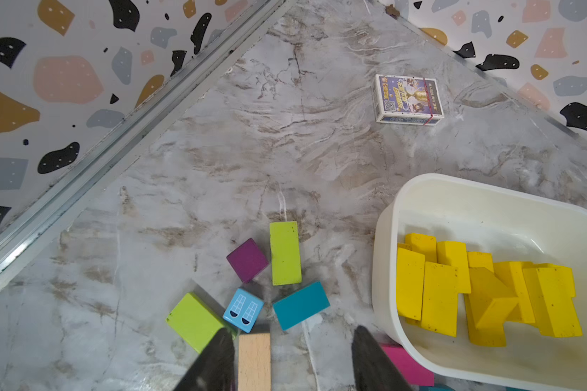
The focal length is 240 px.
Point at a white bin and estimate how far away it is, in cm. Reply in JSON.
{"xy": [516, 225], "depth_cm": 27.6}
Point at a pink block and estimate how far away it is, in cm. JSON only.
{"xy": [419, 377], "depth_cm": 22.7}
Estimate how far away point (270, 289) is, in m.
0.243
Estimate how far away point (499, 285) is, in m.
0.234
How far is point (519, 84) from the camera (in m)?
0.377
